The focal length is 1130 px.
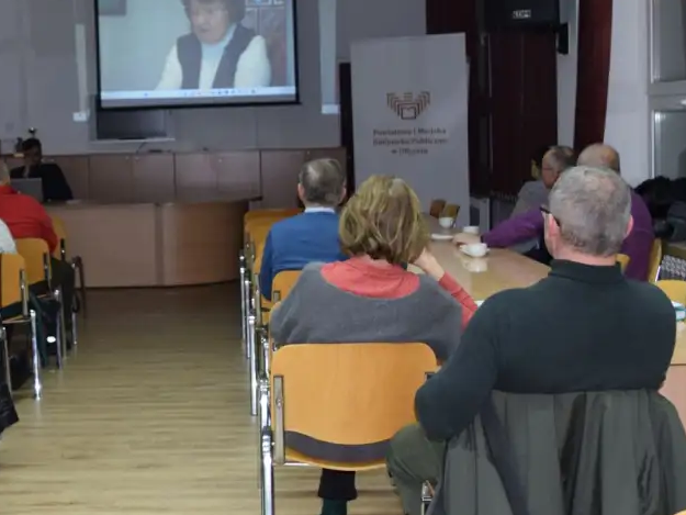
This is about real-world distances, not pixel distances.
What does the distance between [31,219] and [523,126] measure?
161 inches

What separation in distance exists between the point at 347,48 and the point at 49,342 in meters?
6.69

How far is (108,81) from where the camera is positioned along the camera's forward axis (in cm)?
1179

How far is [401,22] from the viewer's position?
42.0 feet

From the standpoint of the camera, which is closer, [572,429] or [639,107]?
[572,429]

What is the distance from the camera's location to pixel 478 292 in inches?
173

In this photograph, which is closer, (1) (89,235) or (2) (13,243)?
(2) (13,243)

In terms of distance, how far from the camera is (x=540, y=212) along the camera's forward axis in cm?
582

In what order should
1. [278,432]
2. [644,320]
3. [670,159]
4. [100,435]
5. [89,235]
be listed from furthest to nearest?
[89,235]
[670,159]
[100,435]
[278,432]
[644,320]

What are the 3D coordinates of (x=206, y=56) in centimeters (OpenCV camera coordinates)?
(-143, -211, 1179)

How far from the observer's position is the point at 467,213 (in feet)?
33.6

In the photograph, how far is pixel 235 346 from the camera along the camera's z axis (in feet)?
23.9

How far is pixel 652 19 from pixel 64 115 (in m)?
7.41

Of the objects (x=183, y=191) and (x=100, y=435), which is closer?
(x=100, y=435)

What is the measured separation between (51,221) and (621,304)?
5363 millimetres

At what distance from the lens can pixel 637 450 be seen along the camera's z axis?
2.41 meters

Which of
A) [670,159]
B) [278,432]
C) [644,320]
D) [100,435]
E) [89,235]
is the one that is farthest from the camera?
[89,235]

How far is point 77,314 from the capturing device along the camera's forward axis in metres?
8.45

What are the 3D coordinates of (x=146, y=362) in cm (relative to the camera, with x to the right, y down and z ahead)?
(-120, 64, 682)

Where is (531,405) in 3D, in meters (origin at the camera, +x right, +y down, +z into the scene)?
(0.38, 0.30, 2.41)

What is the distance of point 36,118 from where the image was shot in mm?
12638

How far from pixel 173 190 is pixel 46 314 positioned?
5.38 meters

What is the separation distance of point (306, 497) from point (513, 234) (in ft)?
6.92
